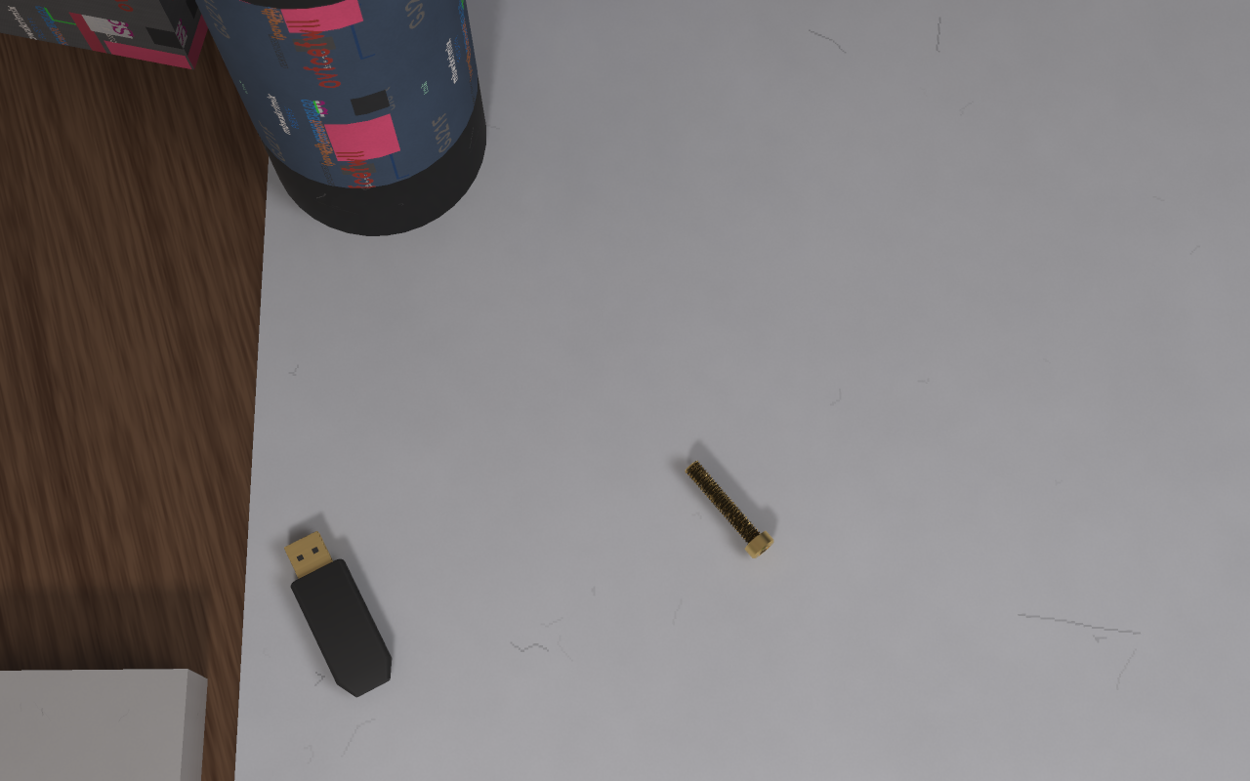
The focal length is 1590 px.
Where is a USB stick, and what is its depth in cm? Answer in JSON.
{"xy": [338, 617], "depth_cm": 50.6}
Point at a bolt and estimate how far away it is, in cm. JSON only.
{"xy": [730, 511], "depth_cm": 51.8}
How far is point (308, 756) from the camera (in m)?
0.501
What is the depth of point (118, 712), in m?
0.481
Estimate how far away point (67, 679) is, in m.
0.483
